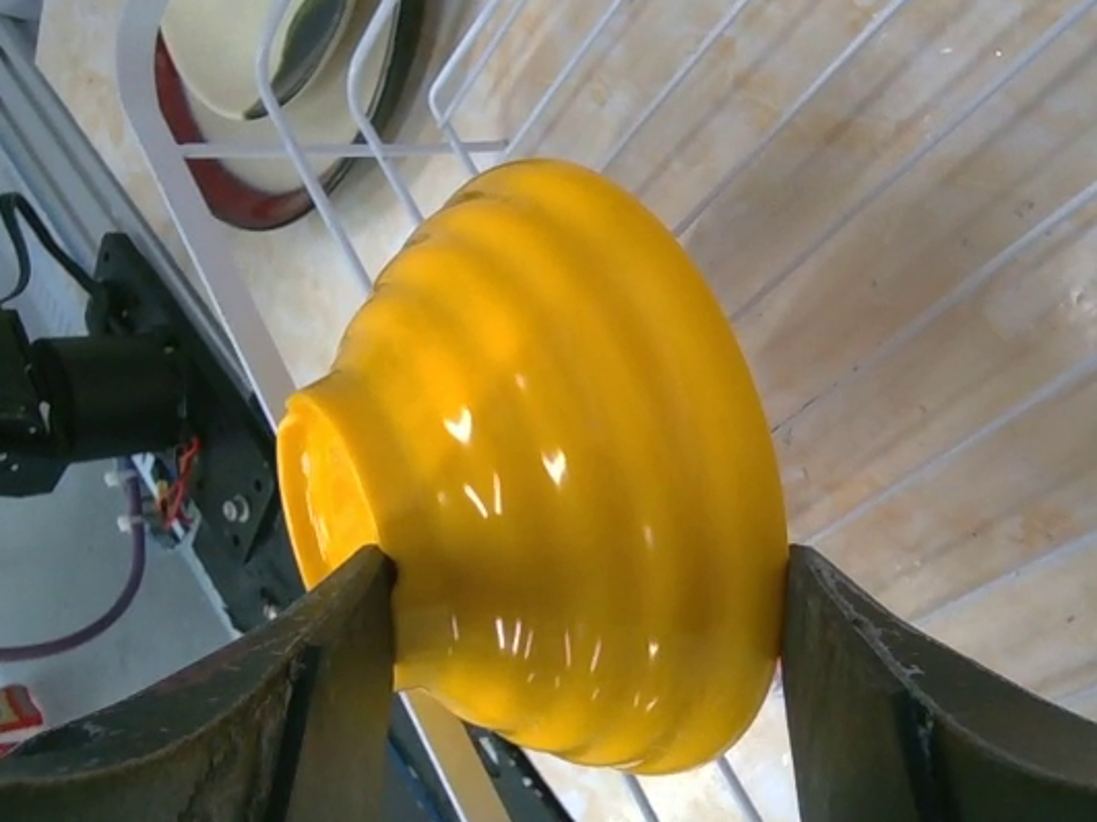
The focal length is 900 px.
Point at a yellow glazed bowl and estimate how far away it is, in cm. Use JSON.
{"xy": [527, 434], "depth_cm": 13.2}
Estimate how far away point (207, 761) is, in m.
0.071
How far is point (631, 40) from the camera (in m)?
0.273
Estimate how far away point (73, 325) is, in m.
0.551
